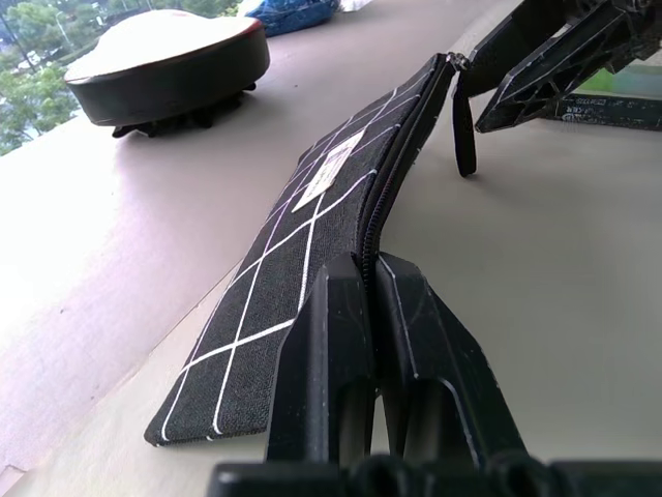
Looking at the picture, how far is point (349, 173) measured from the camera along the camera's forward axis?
152 mm

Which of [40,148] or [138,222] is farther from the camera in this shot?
[40,148]

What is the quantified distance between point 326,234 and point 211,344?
6.6cm

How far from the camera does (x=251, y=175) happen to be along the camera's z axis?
308 mm

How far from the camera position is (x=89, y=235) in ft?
0.951

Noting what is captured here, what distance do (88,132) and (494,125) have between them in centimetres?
41.9

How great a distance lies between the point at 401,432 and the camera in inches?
2.68

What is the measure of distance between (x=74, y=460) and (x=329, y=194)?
149 millimetres

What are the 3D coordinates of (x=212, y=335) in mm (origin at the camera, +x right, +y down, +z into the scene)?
(-47, 34, 164)

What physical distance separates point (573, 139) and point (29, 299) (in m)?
0.360

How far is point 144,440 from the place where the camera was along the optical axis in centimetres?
16.6

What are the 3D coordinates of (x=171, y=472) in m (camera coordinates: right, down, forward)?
(-0.060, 0.084, 0.154)

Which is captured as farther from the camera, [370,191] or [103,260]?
[103,260]

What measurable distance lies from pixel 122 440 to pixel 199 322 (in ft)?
0.205

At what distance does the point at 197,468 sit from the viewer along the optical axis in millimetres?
154

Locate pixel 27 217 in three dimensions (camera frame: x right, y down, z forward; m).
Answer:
(-0.244, -0.028, 0.327)

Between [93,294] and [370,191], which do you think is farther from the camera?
[93,294]

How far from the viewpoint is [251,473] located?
0.164 feet

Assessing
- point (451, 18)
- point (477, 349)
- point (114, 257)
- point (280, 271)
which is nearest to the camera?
point (477, 349)

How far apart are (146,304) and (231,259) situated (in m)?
0.053

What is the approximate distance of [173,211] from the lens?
29.1 centimetres

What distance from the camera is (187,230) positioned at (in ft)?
0.891

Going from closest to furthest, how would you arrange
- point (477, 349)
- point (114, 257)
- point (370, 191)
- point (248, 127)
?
point (477, 349) < point (370, 191) < point (114, 257) < point (248, 127)
